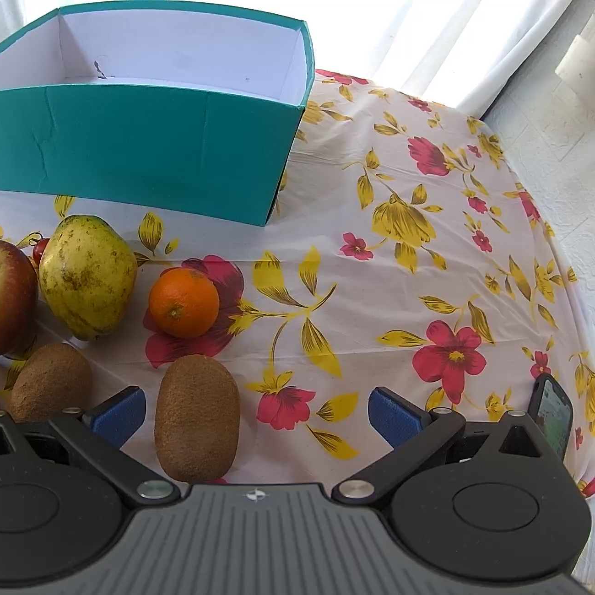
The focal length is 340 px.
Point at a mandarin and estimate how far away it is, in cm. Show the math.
Position in the image: (183, 298)
Endpoints: (148, 303), (219, 303)
Size in the image = 219 - 148 = 71 px
True size: about 4.0 cm
Depth = focal length * true size / size in the image = 340 * 4.0 / 71 = 19.2 cm
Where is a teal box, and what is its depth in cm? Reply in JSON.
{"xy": [165, 104], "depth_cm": 16.2}
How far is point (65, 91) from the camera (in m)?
0.15
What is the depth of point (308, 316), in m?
0.23
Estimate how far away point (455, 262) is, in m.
0.29
